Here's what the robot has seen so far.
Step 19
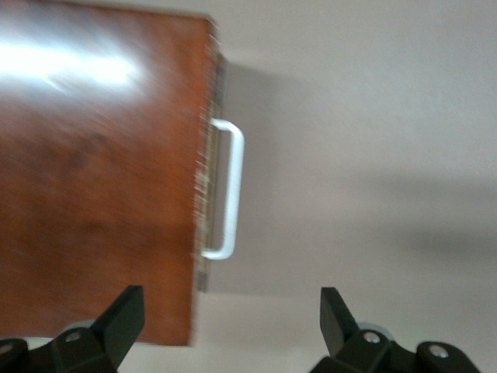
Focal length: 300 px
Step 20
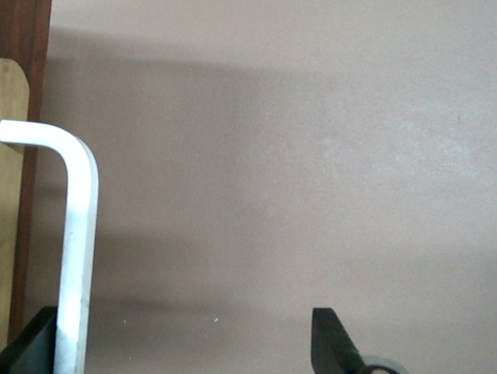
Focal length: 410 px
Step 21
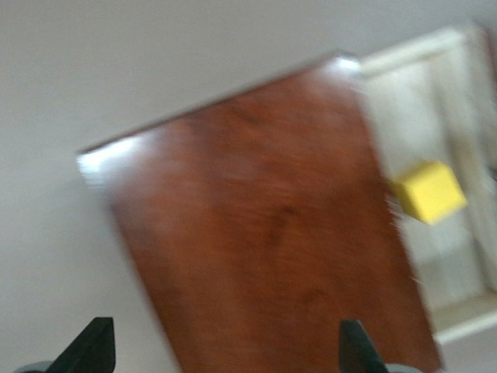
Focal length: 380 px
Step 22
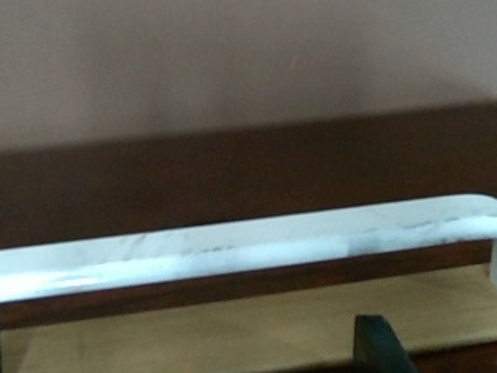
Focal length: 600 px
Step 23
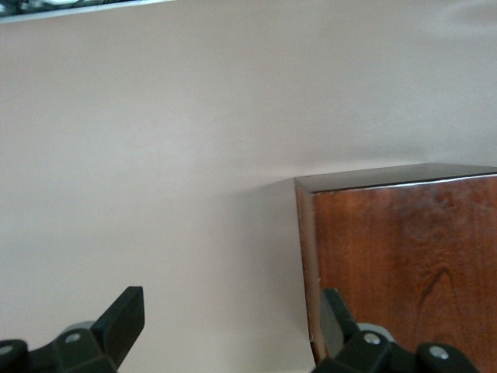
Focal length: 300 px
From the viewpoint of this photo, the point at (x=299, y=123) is 0.578 meters away.
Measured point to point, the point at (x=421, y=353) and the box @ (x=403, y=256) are 0.320 meters apart.
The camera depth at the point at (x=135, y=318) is 0.141 meters.
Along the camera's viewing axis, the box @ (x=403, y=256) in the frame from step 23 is 0.381 meters out.
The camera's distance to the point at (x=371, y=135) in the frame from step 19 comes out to 0.518 meters.
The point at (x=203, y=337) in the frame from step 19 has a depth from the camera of 0.583 meters.
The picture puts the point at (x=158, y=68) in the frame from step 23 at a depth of 0.577 meters.
